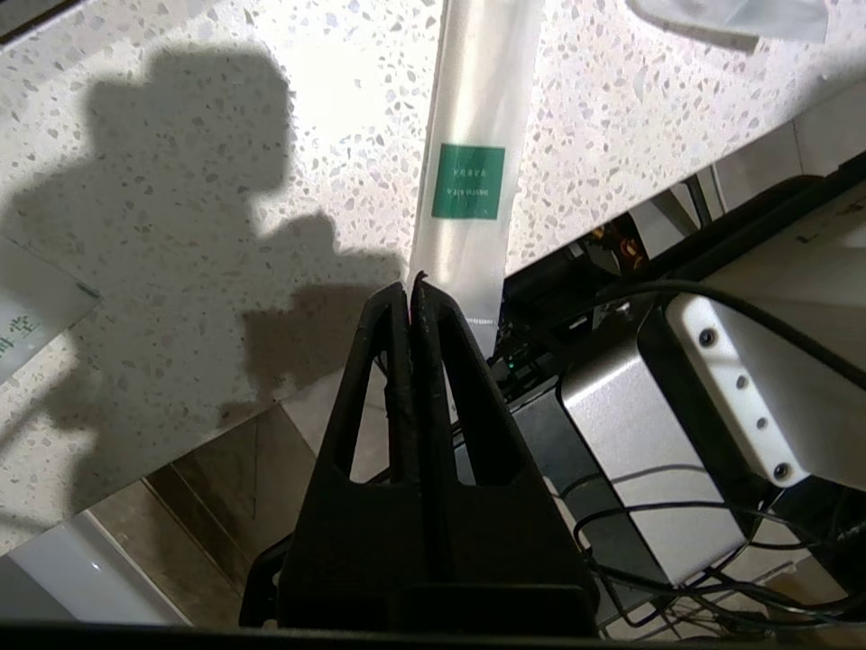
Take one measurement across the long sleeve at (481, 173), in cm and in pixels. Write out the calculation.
Real size ~ 3.8 cm
Endpoints: (424, 165), (517, 178)
Size in pixels = sqrt((517 - 424)**2 + (178 - 165)**2) = 94 px
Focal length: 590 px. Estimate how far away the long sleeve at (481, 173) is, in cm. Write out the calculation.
Distance from the camera = focal length * real size / size in pixels = 590 * 3.8 / 94 = 23.9 cm
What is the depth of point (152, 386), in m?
0.250
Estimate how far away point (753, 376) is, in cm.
32.9
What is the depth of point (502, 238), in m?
0.239
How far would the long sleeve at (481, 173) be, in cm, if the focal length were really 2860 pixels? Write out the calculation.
Distance from the camera = focal length * real size / size in pixels = 2860 * 3.8 / 94 = 115.6 cm
